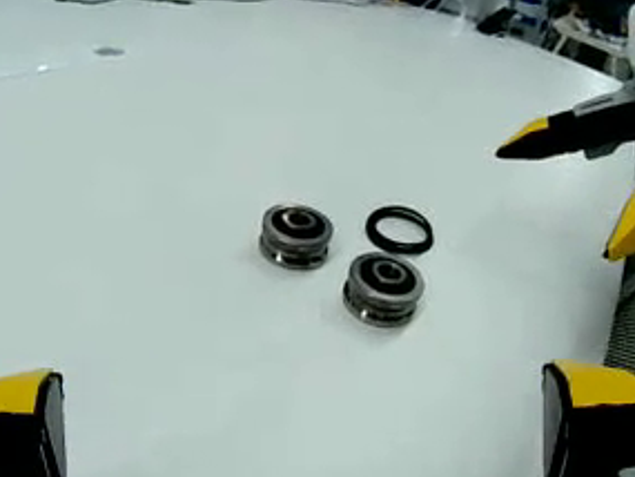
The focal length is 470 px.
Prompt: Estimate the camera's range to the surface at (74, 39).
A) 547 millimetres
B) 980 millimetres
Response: A

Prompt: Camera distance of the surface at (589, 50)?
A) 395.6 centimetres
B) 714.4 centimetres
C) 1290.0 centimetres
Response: A

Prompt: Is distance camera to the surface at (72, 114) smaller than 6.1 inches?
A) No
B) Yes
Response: A

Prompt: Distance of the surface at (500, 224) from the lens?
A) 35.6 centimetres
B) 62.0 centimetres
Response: A

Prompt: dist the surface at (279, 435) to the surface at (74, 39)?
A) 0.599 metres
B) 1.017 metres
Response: A

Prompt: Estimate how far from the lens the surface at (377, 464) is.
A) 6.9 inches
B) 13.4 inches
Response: A

